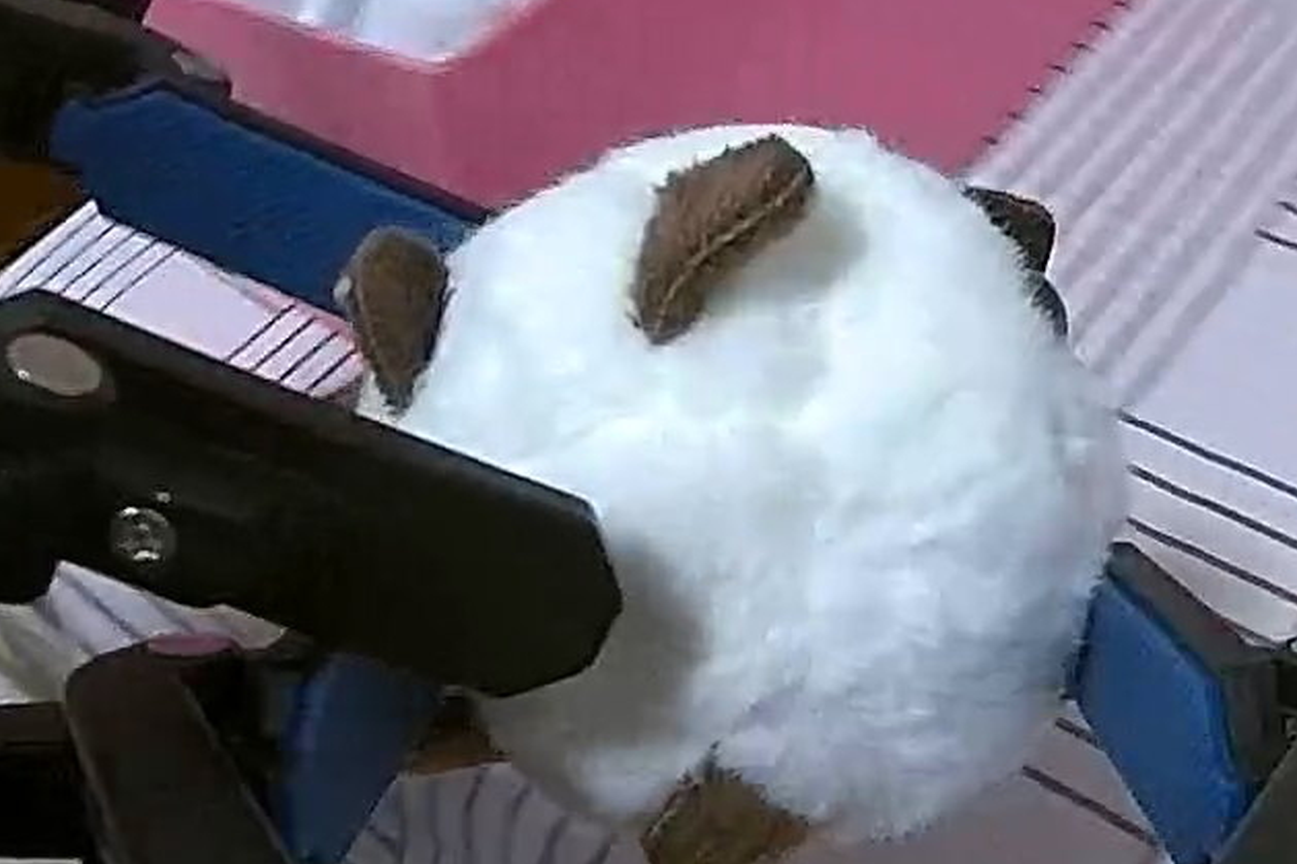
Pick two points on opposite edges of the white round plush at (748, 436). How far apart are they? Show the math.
Actual size ≈ 6.7 cm
Edge pixels: (641, 146), (897, 834)
Size in the image = √((897 − 641)² + (834 − 146)²) = 734 px
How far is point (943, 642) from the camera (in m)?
0.12
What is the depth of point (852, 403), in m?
0.12
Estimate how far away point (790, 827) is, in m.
0.13
